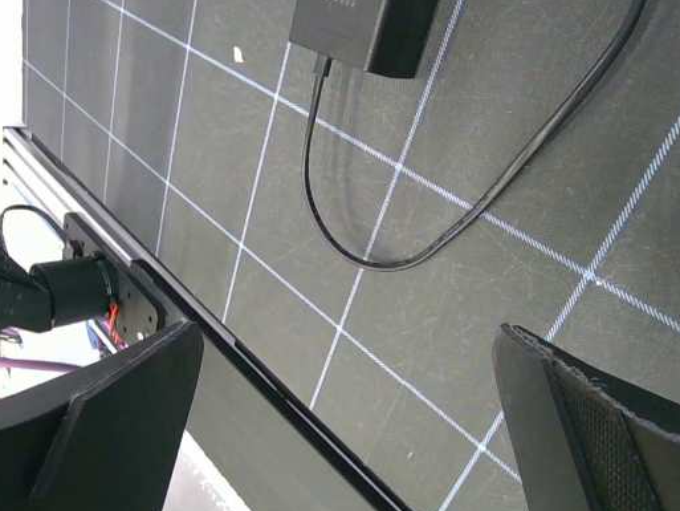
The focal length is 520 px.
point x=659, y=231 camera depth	198mm
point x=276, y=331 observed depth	367mm
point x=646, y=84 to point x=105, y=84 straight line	449mm
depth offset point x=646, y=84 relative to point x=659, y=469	127mm
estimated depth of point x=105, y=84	483mm
